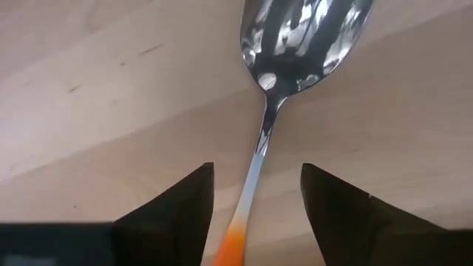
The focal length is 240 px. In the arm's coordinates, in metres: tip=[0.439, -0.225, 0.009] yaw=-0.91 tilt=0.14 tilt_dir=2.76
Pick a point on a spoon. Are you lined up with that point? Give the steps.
Spoon: pixel (299, 29)
Spot straight below the gripper: (260, 156)
Gap right in the image: about 0.013 m
Gap up in the image: about 0.059 m
Image right, in the arm's axes = (cos(yaw), sin(yaw)) = (cos(-0.91), sin(-0.91)) = (0.614, -0.790)
Image up, in the arm's axes = (-sin(yaw), cos(yaw)) = (0.790, 0.614)
Move = gap right * image right + gap up * image up = 0.013 * (0.614, -0.790) + 0.059 * (0.790, 0.614) = (0.055, 0.026) m
Goal = tip + move = (0.439, -0.225) + (0.055, 0.026) = (0.494, -0.199) m
Distance to move = sqrt(0.055^2 + 0.026^2) = 0.061 m
Lined up (within 0.02 m)? 0.061 >= 0.02, so no
